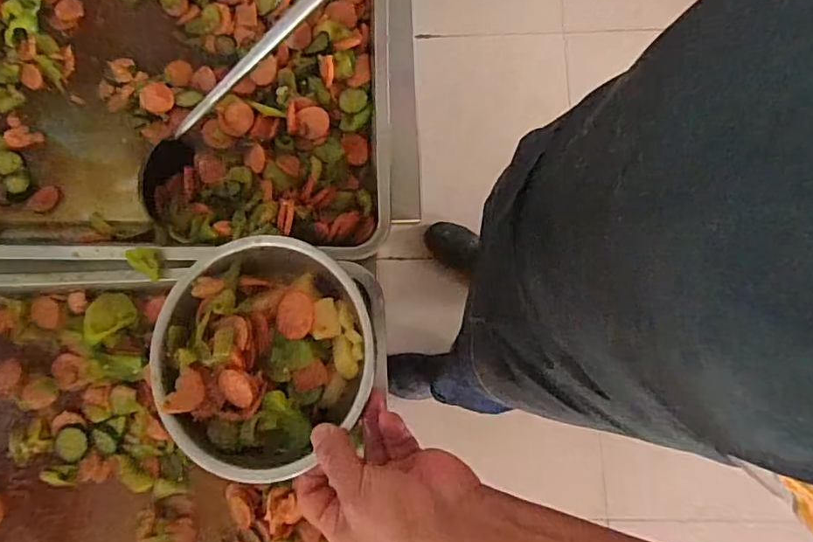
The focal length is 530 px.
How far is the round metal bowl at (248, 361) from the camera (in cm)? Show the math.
Endpoints: (262, 235), (262, 487)
True size ~ 19.9 cm
Size in the image = 487 - 235 = 252 px
Depth = focal length * true size / size in the image = 530 * 19.9 / 252 = 41.9 cm
